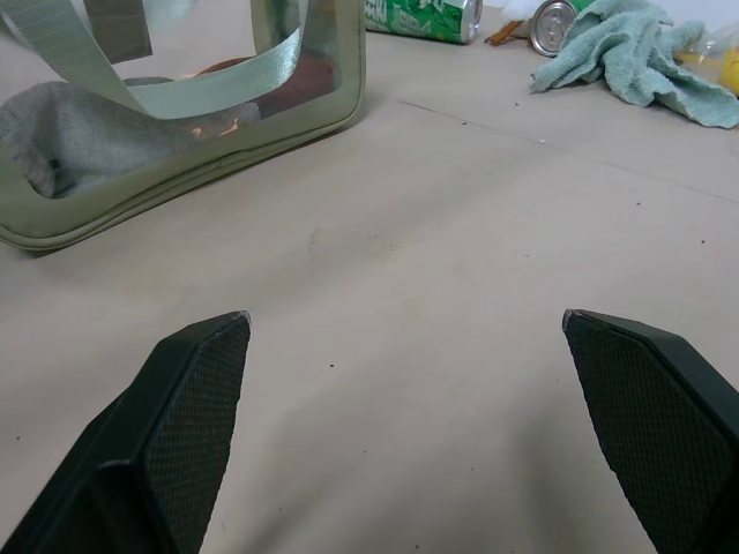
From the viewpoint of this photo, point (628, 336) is 79 mm away.
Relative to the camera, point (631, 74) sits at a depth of 375 mm.
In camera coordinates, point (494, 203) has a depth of 256 mm.
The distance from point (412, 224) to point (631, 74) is 277 mm.
